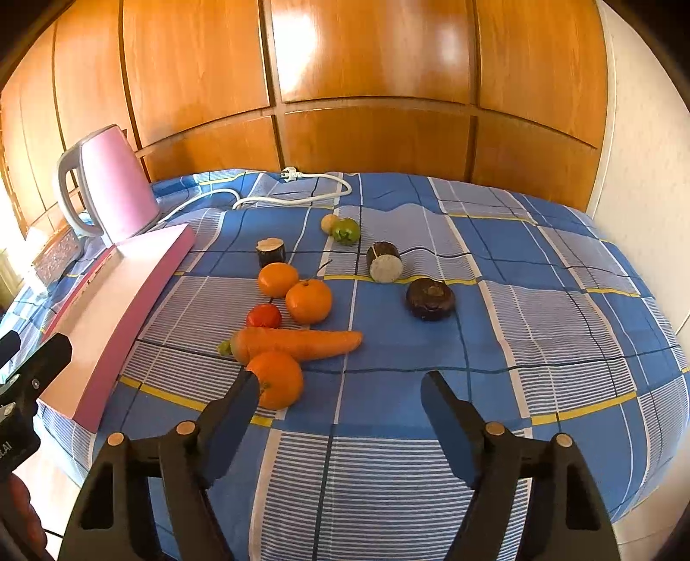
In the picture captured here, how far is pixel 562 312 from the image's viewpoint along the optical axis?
20.9cm

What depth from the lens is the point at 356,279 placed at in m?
0.264

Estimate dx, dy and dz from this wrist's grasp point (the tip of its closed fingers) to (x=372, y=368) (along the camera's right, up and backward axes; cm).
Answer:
(2.3, -1.3, -5.8)

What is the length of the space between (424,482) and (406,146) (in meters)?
0.524

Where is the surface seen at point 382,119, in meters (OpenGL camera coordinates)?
(0.082, 0.340, -0.411)

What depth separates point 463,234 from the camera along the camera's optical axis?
31.6 centimetres

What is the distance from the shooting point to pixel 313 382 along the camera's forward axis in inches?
7.14

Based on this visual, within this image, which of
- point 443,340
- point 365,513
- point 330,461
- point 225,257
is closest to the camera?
point 365,513

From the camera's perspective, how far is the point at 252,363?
159 mm

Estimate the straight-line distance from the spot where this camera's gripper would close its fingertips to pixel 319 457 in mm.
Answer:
60

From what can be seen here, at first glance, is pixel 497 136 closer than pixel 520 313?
No

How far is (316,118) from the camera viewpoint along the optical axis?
420 millimetres

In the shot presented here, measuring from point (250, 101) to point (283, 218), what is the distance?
295 mm

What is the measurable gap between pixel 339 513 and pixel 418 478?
5.1 cm

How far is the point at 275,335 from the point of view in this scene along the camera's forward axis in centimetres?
18.5

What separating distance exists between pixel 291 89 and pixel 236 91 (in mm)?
113

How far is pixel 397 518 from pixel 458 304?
0.606 ft

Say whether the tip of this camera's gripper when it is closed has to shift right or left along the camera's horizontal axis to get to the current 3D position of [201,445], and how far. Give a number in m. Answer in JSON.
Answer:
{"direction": "left", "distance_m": 0.042}

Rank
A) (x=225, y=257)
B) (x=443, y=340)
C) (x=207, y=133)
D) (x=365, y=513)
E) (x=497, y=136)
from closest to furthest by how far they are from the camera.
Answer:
(x=365, y=513) → (x=443, y=340) → (x=225, y=257) → (x=497, y=136) → (x=207, y=133)

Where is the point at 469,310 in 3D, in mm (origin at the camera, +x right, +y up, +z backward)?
(119, -9, -221)

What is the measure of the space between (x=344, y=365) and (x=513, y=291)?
19.4 cm

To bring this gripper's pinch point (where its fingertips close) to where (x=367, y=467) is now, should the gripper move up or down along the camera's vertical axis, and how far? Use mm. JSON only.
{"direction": "down", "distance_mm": 62}

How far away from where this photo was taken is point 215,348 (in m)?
0.208

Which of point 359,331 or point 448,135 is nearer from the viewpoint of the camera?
point 359,331

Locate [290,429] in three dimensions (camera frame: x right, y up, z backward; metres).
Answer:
(-0.031, -0.083, -0.155)

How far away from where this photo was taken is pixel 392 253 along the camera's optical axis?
24.6 cm
